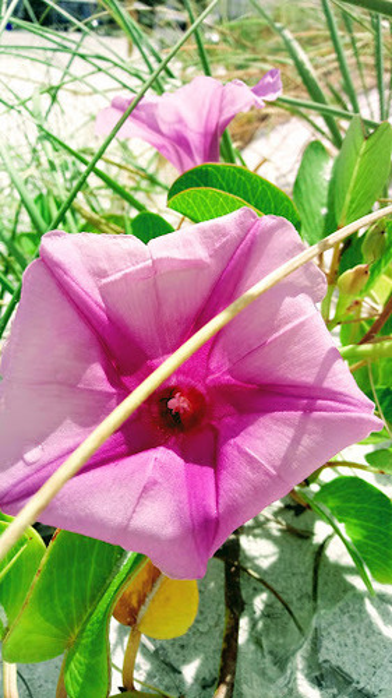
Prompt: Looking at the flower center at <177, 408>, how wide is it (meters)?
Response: 0.010 m

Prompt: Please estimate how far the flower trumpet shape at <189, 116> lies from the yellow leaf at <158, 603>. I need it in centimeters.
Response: 13.4 cm

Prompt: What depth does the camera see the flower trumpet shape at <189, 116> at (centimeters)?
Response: 28.8 cm

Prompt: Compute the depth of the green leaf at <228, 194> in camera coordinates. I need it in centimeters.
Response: 23.4 cm

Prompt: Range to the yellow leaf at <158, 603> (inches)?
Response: 9.2 in

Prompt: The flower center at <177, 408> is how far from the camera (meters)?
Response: 0.218 m

